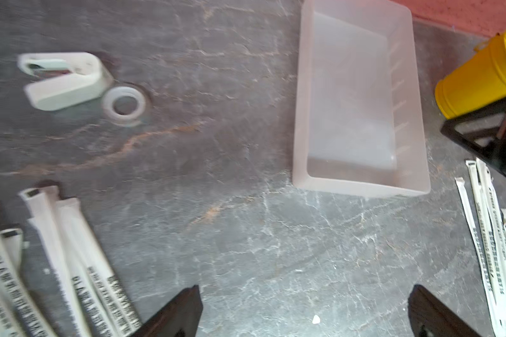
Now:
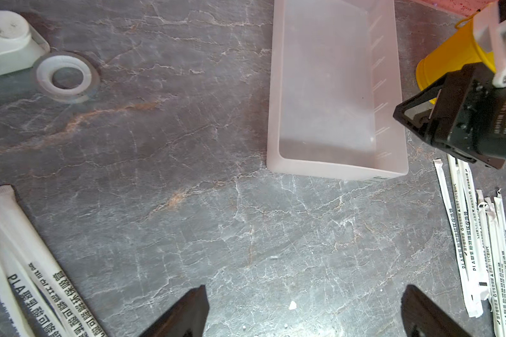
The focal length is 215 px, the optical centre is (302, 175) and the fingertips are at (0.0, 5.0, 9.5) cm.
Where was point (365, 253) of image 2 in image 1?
[387, 270]
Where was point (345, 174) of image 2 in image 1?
[367, 191]
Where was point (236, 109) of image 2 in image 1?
[265, 130]
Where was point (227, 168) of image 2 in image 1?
[256, 184]
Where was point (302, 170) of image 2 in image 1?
[326, 187]
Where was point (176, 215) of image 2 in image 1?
[210, 227]
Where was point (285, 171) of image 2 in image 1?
[309, 188]
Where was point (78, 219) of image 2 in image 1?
[129, 229]
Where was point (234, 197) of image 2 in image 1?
[263, 211]
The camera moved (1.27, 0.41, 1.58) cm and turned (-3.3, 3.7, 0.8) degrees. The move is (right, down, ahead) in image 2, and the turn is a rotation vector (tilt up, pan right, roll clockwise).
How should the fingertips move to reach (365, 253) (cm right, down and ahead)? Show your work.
Same point in image 1: (387, 270)
Lens distortion: small
With the camera's turn undone = (387, 270) rotated by (3.3, -3.7, -0.8) degrees = (371, 253)
Parallax in x = 371 − 365 = 6 px, too small to triangulate
Estimated depth ≈ 28.9 cm
Right of the camera ≈ 8.5 cm
Down from the camera ≈ 9.9 cm
From the fingertips = (right, down, depth) − fingertips = (8.5, 9.9, 28.9) − (0.0, 5.0, 9.5) = (8.5, 4.9, 19.4) cm
If I closed now, would that point be between the fingertips? no
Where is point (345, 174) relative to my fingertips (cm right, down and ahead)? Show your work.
Same point in image 1: (367, 191)
Lens distortion: small
With the camera's turn undone = (367, 191) rotated by (3.3, -3.7, -0.8) degrees = (352, 178)
Parallax in x = 352 − 345 = 7 px, too small to triangulate
Estimated depth ≈ 27.3 cm
Right of the camera = (x − centre x) × depth / focal length = (345 − 302) × 27.3 / 215 = 5.5 cm
Down from the camera = (y − centre y) × depth / focal length = (174 − 175) × 27.3 / 215 = -0.1 cm
From the fingertips = (right, down, depth) − fingertips = (5.5, -0.1, 27.3) − (0.0, 5.0, 9.5) = (5.5, -5.1, 17.8) cm
If I closed now, would that point be between the fingertips? no
